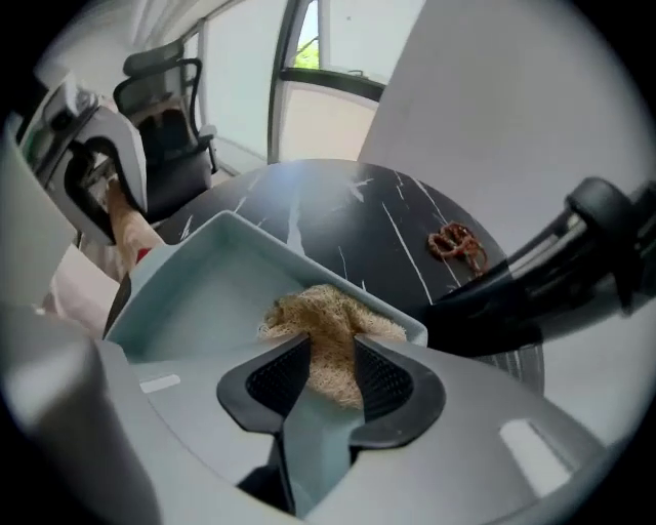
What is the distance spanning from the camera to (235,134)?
1.304 meters

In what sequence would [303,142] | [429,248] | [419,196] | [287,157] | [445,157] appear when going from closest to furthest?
1. [429,248]
2. [419,196]
3. [445,157]
4. [303,142]
5. [287,157]

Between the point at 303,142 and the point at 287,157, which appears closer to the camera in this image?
the point at 303,142

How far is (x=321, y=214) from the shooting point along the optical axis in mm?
195

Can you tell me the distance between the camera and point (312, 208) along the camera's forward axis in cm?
19.8

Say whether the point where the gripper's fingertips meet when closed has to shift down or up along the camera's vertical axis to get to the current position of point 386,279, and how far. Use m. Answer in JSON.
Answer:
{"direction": "up", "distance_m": 0.031}

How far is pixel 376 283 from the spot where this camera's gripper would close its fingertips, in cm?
8.3

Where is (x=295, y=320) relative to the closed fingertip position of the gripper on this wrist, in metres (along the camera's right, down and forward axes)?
(-0.018, -0.008, 0.004)

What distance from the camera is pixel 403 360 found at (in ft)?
0.205

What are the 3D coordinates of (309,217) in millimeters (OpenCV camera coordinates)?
(-25, -52, 188)

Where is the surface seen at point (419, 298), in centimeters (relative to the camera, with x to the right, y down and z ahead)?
(10.4, 4.5, 16.1)

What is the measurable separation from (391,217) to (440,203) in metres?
0.200

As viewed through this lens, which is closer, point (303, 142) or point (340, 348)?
point (340, 348)

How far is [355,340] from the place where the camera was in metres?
0.099

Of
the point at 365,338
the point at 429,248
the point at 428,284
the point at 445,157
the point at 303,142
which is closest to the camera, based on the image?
the point at 365,338

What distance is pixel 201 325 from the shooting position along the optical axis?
0.099 meters

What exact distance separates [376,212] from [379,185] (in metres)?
0.095

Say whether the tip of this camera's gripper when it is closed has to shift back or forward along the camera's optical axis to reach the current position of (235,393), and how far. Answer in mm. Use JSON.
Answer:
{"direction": "back", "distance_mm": 67}

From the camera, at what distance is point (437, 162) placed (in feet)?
1.501

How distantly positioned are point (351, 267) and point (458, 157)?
62.5 cm

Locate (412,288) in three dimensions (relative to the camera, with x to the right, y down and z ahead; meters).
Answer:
(0.097, 0.034, 0.166)

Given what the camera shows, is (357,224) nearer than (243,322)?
No

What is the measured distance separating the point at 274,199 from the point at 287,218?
0.135 ft

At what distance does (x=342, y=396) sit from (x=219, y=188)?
11.12 inches

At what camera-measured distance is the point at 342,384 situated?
99 millimetres

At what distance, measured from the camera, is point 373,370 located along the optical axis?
7.9cm

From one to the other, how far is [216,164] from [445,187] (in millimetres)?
1118
